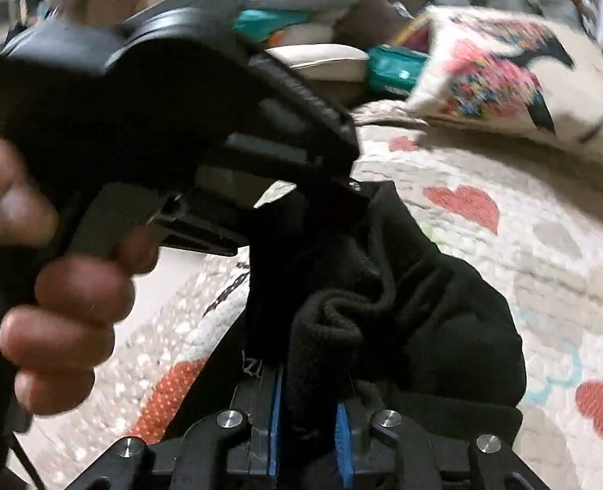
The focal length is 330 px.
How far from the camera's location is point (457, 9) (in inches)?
17.95

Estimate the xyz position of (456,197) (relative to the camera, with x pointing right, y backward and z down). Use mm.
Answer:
(168, -332, -54)

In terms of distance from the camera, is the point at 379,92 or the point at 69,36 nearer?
the point at 69,36

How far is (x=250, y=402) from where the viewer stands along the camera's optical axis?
3.39 inches

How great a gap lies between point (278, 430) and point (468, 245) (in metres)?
0.27

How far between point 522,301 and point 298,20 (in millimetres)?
638

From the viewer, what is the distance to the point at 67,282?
6.6 cm

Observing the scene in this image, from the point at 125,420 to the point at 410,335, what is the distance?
0.552 feet

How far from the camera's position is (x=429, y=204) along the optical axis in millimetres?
319

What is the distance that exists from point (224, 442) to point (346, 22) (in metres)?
0.83

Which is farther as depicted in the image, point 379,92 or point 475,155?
point 379,92

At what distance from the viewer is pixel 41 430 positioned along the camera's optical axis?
14.9 centimetres

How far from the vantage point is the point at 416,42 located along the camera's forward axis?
2.080ft

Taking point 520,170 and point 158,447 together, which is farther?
point 520,170

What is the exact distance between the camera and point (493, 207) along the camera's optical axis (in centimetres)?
32.4

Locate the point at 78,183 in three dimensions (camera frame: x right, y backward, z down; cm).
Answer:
(-6.0, -7.4, -1.8)

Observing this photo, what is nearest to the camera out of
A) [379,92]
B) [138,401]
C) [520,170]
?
[138,401]

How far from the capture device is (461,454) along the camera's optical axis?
64 millimetres

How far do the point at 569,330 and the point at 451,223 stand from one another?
15.6 cm

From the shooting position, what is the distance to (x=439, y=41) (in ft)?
1.30

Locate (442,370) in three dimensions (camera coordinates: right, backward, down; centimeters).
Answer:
(6.5, -13.4, 5.6)

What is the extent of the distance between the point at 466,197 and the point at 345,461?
0.34m

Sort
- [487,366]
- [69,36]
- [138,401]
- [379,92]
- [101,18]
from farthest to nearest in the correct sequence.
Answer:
[101,18] → [379,92] → [138,401] → [487,366] → [69,36]
